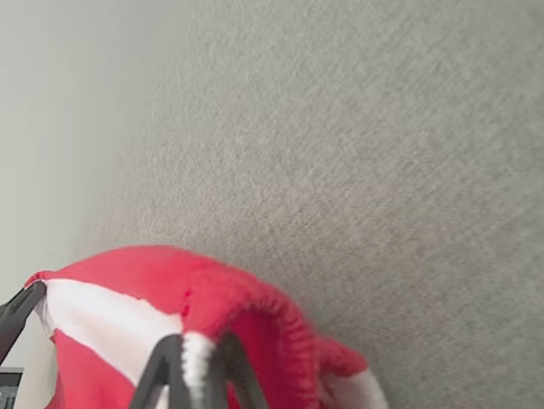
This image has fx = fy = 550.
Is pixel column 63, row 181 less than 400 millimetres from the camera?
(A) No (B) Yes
(A) No
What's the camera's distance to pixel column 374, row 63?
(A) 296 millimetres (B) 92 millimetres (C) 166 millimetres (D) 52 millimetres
(C) 166 millimetres
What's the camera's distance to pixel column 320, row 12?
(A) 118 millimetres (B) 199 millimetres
(B) 199 millimetres
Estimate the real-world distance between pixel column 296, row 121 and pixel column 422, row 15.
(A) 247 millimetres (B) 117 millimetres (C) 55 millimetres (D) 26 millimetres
(C) 55 millimetres
